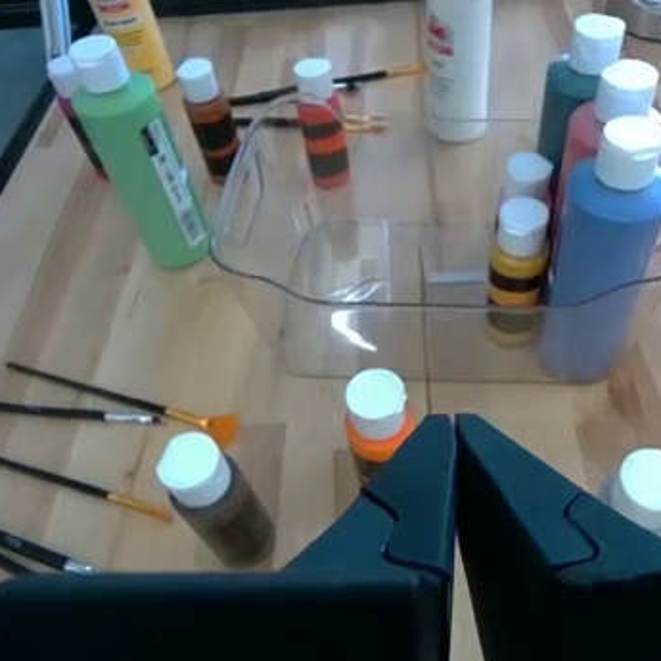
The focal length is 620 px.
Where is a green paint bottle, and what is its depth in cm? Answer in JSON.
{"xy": [115, 104], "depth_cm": 36.6}
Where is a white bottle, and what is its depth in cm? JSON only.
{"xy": [449, 54], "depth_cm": 47.9}
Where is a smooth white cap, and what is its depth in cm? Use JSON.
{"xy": [192, 468], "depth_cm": 26.2}
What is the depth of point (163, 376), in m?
0.413
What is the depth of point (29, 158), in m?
0.567
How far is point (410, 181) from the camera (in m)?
0.519
